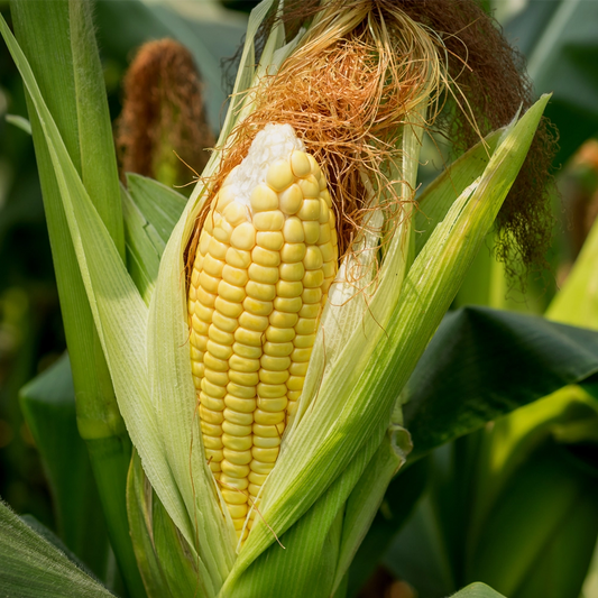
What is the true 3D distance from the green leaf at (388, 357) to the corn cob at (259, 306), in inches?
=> I get 1.9 inches.
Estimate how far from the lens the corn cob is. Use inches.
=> It's roughly 12.3 inches from the lens.
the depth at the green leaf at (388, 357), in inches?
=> Around 12.4 inches.
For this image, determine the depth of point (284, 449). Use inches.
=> Point (284, 449) sits about 12.9 inches away.
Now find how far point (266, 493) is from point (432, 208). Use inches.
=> 4.8 inches
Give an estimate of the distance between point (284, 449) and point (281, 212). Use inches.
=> roughly 3.4 inches
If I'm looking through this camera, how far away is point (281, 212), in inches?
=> About 12.1 inches from the camera.
